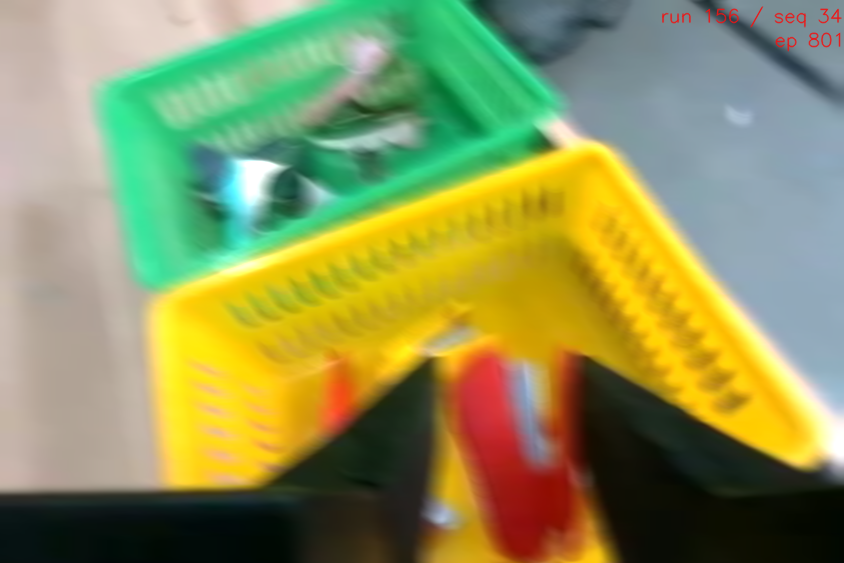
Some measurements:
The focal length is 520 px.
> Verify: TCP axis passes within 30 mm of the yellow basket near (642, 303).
no
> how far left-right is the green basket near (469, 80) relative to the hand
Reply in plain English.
From here, 8 mm left.
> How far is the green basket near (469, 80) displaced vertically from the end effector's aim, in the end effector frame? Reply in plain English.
Target offset 61 mm up.
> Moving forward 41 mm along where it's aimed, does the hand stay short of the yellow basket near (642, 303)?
yes
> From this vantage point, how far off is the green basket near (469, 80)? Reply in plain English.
232 mm from the camera.
